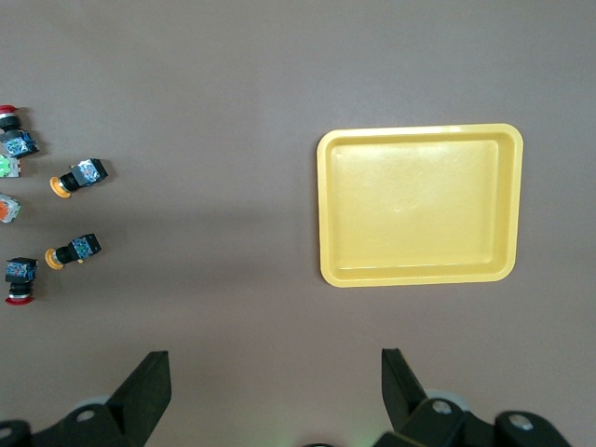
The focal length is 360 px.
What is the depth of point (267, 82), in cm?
58.5
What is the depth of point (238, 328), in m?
0.663
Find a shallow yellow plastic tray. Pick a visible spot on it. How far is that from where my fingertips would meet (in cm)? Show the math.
Where the fingertips would meet: pixel (276, 356), depth ≈ 16.4 cm
Shallow yellow plastic tray: pixel (419, 202), depth ≈ 62.0 cm
Forward = object depth − fingertip depth = 62.0 − 16.4 = 45.6 cm
Right of the fingertips ≈ 21.6 cm
Down from the fingertips ≈ -9.8 cm
Distance = √(forward² + right² + down²) = √(45.6² + 21.6² + (-9.8)²) = 51.4 cm
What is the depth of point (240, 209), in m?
0.623
